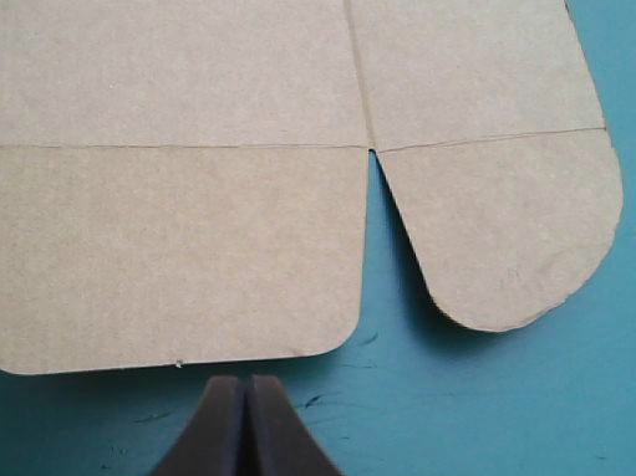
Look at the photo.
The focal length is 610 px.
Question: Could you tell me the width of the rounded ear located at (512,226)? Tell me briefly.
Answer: Probably around 8.3 cm.

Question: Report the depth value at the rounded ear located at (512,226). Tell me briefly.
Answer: Roughly 25.1 cm from the viewpoint.

